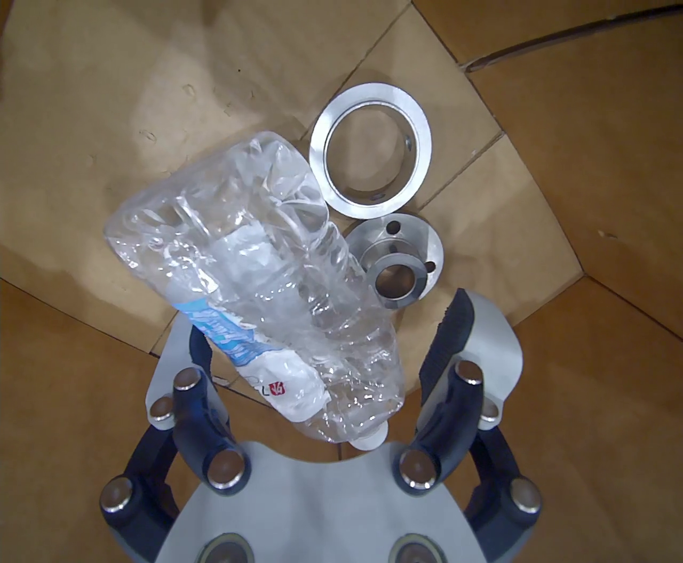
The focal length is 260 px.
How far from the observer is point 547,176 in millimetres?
115

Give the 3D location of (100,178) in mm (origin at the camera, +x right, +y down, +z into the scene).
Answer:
(-107, -48, 110)

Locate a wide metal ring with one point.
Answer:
(368, 206)

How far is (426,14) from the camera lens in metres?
0.087

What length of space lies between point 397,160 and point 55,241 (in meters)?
0.175

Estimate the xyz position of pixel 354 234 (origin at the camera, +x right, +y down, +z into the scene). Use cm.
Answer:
(0.8, -2.4, 12.8)

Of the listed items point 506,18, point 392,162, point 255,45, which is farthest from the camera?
point 392,162

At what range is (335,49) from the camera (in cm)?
9.3

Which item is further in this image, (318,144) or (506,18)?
(318,144)

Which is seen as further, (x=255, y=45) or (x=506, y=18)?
(x=255, y=45)

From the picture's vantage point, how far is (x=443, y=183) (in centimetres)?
12.4

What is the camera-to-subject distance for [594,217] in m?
0.110

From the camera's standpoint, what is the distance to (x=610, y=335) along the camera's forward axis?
127 millimetres

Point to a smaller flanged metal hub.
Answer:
(421, 242)

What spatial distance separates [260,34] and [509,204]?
0.135 metres

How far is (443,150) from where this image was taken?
116 millimetres

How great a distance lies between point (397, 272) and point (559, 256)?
10.2cm

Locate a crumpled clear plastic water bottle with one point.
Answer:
(256, 278)

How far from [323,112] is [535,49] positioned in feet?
0.234

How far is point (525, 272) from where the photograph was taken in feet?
0.502
